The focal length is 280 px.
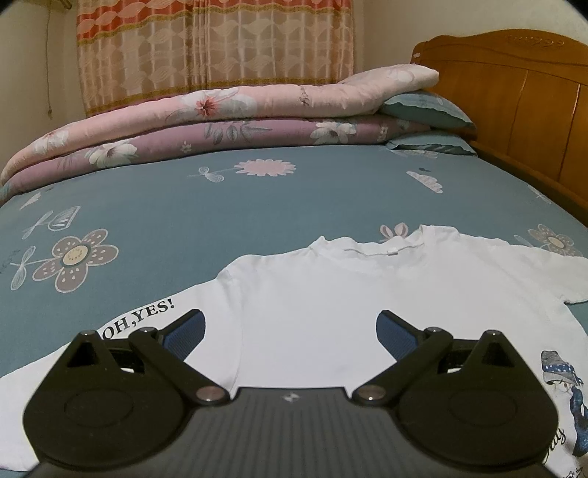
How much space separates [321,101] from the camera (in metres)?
0.820

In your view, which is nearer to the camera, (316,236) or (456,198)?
(316,236)

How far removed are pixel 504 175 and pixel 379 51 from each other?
66.78 inches

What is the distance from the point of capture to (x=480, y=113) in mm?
872

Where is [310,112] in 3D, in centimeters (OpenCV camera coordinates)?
(6.5, -45.8, 84.1)

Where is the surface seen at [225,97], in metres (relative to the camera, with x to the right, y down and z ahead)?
(-0.212, -0.492, 0.780)

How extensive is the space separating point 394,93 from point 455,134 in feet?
1.231

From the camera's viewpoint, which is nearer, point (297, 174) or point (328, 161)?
point (297, 174)

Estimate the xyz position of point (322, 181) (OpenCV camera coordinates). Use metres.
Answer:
(0.069, -0.148, 0.586)

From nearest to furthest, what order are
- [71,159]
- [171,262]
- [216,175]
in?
[171,262] < [216,175] < [71,159]

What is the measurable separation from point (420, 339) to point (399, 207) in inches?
16.87

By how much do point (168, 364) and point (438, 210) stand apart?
53.0 centimetres

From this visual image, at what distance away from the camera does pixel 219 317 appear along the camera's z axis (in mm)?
262

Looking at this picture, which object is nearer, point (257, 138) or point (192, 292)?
point (192, 292)

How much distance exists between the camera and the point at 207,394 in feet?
0.201

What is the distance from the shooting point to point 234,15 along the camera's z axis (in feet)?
5.107

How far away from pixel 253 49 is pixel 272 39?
0.180 m

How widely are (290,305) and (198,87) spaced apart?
2.197m

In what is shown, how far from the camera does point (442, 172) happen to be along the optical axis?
0.681 m

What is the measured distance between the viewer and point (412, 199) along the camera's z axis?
51.8 cm

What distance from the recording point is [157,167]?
70.8 cm

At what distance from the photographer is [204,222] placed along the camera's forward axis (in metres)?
0.432

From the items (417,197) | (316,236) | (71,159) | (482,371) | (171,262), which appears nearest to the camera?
(482,371)
